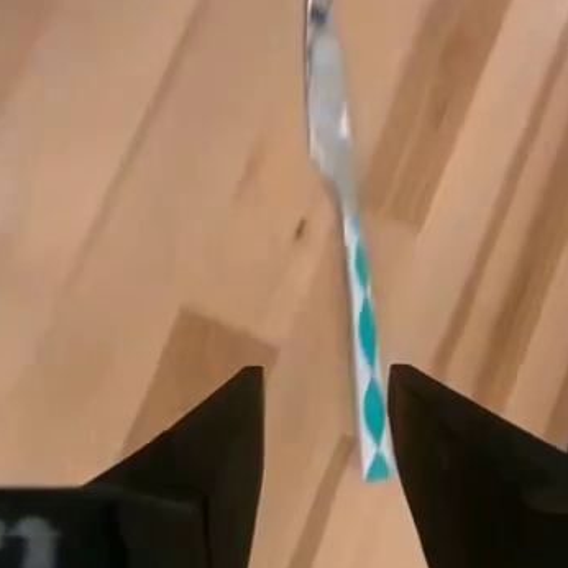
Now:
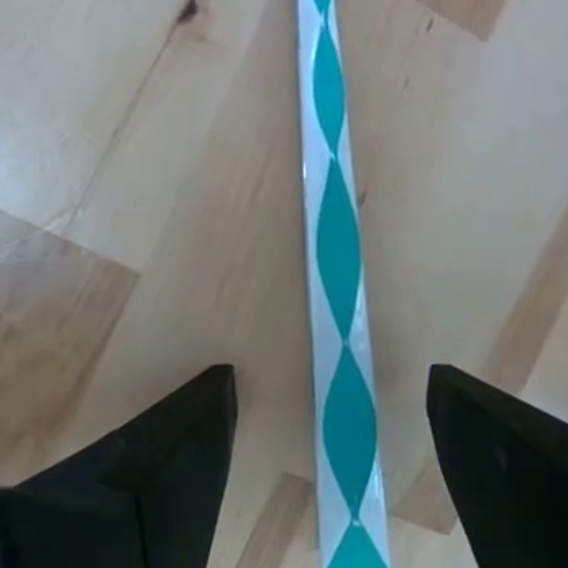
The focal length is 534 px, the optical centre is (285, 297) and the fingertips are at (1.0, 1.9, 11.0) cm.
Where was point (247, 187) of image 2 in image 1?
[322, 307]
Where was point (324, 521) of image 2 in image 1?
[360, 454]
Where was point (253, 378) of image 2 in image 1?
[327, 391]
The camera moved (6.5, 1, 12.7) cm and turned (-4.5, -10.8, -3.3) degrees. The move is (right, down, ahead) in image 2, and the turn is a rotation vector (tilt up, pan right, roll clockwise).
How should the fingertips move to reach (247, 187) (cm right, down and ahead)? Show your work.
Same point in image 1: (322, 307)
Lens distortion: small
Corrected for the turn = (322, 307) rotated by (4.5, 10.8, 3.3) degrees = (426, 270)
Shift in x = 426 - 247 = 179 px
Pixels from centre = 426 - 285 = 141 px
Depth = (focal length * move right - pixels from centre * move ahead) / shift = (534 * 6.5 - 141 * 12.7) / 179 = (3471 - 1790.7) / 179 = 1680.3 / 179 = 9.4 cm
Right of the camera = (x - centre x) * depth / focal length = (247 - 285) * 9.4 / 534 = -0.7 cm
Down from the camera = (y - centre y) * depth / focal length = (187 - 297) * 9.4 / 534 = -1.9 cm
From the fingertips = (right, down, depth) - fingertips = (-0.7, -1.9, 9.4) - (1.0, 1.9, 11.0) = (-1.7, -3.8, -1.6) cm
Between the fingers? no
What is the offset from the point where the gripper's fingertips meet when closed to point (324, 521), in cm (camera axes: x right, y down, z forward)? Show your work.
Same point in image 1: (360, 454)
Lens distortion: small
Corrected for the turn = (360, 454) rotated by (4.5, 10.8, 3.3) degrees = (456, 422)
Shift in x = 456 - 324 = 132 px
Pixels from centre = 456 - 285 = 171 px
Depth = (focal length * move right - pixels from centre * move ahead) / shift = (534 * 6.5 - 171 * 12.7) / 132 = (3471 - 2171.7) / 132 = 1299.3 / 132 = 9.8 cm
Right of the camera = (x - centre x) * depth / focal length = (324 - 285) * 9.8 / 534 = 0.7 cm
Down from the camera = (y - centre y) * depth / focal length = (521 - 297) * 9.8 / 534 = 4.1 cm
From the fingertips = (right, down, depth) - fingertips = (0.7, 4.1, 9.8) - (1.0, 1.9, 11.0) = (-0.3, 2.2, -1.2) cm
Between the fingers? maybe
